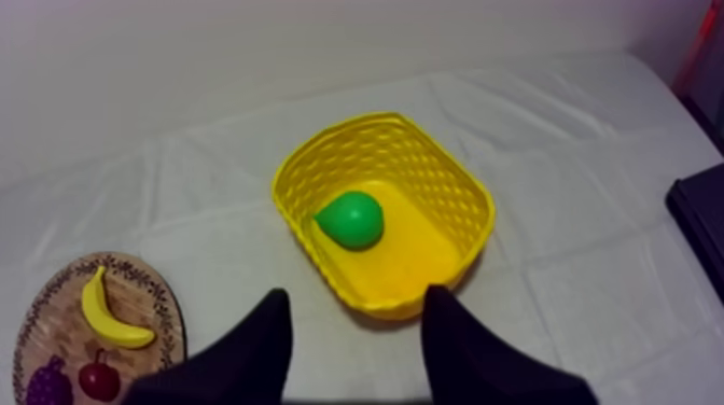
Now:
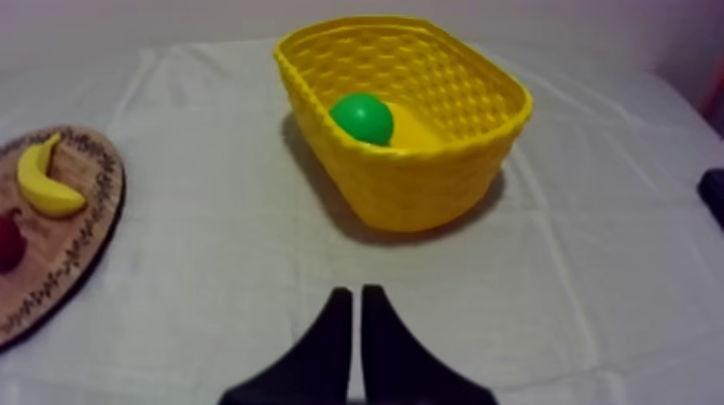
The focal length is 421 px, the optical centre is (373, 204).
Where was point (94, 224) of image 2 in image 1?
[169, 353]
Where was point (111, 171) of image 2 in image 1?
[164, 301]
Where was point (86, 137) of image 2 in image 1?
[128, 264]
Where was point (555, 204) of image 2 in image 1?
[528, 259]
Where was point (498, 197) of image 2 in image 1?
[477, 265]
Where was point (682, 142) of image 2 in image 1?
[656, 143]
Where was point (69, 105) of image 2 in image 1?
[95, 221]
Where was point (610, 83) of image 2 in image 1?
[585, 84]
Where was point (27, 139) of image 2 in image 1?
[73, 269]
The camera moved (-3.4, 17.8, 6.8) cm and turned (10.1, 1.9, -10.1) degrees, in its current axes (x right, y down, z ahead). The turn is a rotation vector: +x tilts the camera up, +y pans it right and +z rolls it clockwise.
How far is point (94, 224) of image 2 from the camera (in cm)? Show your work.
Same point in image 1: (169, 353)
Lens distortion: too large to triangulate
Estimated depth ≈ 31.2 cm
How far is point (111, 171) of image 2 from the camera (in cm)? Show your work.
Same point in image 1: (164, 301)
Lens distortion: too large to triangulate
Estimated depth ≈ 35.6 cm
